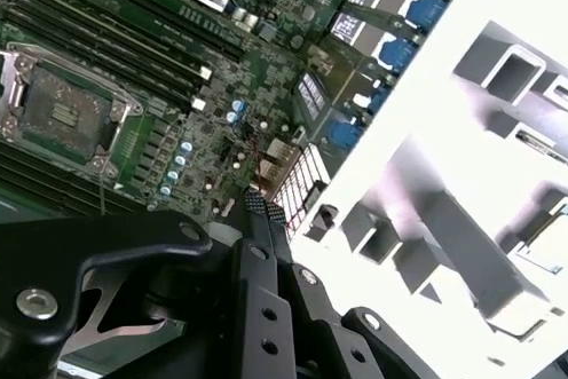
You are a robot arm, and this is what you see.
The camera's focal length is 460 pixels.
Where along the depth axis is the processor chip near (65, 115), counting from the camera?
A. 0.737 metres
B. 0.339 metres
B. 0.339 metres
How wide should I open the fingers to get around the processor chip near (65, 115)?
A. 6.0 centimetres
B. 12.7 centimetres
A. 6.0 centimetres
